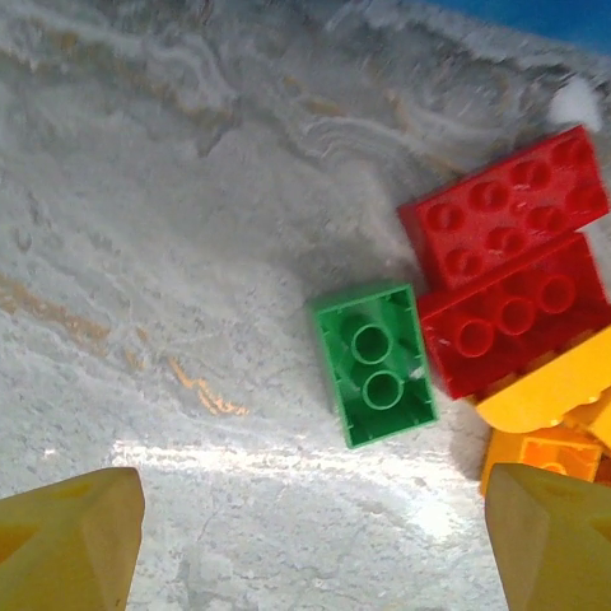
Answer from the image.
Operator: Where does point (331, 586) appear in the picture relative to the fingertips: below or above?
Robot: Below.
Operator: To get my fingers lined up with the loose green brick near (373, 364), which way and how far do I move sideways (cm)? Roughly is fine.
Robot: Right 2 cm.
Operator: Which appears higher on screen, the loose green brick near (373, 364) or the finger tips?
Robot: The loose green brick near (373, 364).
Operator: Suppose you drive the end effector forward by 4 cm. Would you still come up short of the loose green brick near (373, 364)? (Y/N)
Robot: Y.
